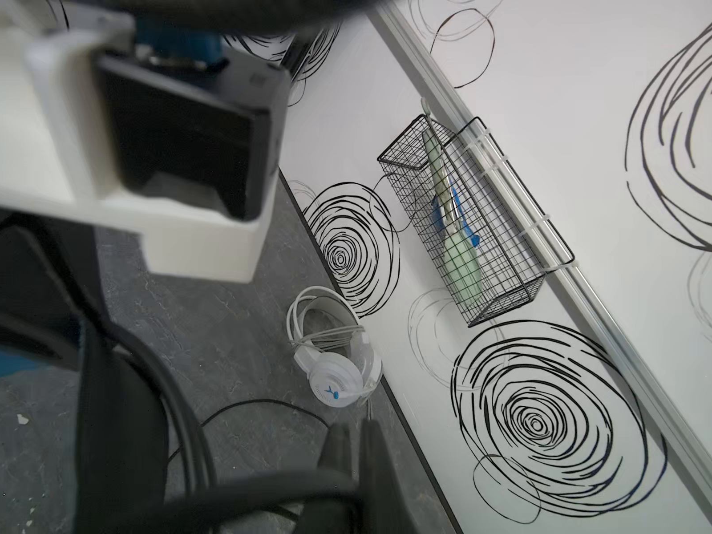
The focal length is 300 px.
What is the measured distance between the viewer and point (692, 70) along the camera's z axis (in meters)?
0.374

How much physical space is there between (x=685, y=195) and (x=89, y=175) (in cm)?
58.9

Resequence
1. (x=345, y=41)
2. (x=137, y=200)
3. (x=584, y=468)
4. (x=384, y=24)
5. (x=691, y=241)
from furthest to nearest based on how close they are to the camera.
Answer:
(x=345, y=41)
(x=384, y=24)
(x=584, y=468)
(x=691, y=241)
(x=137, y=200)

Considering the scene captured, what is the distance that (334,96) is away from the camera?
0.716 metres

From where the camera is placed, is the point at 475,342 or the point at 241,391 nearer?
the point at 241,391

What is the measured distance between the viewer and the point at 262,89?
6.0cm

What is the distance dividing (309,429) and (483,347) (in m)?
0.351

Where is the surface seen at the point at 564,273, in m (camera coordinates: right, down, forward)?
(0.316, 0.009, 0.456)

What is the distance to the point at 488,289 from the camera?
1.715ft

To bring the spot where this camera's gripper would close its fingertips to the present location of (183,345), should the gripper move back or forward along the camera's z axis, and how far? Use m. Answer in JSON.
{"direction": "forward", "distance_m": 0.339}

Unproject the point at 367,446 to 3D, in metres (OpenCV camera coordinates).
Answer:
(0.003, 0.046, 0.082)

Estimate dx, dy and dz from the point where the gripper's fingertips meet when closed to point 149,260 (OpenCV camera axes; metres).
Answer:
(-0.047, -0.051, -0.024)

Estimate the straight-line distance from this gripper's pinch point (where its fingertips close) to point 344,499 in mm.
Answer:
30

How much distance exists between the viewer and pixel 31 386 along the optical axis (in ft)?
1.030

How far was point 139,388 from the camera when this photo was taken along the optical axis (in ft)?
0.405

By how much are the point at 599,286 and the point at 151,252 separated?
56.9cm

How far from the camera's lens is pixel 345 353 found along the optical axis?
2.083ft

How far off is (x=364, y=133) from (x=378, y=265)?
287 millimetres

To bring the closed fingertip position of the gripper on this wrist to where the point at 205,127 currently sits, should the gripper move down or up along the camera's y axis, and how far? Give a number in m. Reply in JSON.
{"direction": "up", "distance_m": 0.075}

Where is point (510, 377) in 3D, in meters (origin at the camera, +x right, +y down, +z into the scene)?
(0.286, 0.192, 0.558)

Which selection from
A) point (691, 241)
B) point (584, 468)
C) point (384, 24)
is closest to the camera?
point (691, 241)

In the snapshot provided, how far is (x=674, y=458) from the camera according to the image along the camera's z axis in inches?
17.09

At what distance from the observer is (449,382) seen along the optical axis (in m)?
0.629

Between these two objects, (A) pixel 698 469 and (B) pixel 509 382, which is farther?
(B) pixel 509 382

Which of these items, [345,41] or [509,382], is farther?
[345,41]

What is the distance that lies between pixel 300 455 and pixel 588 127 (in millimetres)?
638

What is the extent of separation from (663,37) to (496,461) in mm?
674
